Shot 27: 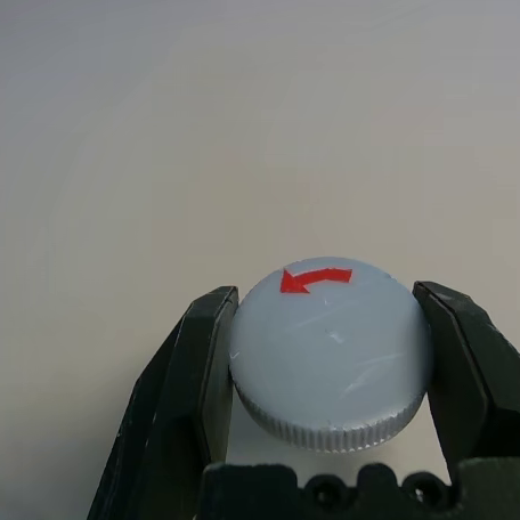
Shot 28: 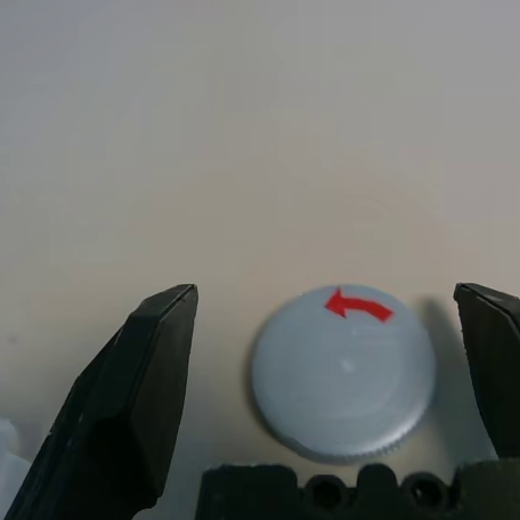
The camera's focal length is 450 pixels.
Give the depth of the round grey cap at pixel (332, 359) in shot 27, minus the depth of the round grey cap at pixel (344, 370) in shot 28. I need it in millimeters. -25 mm.
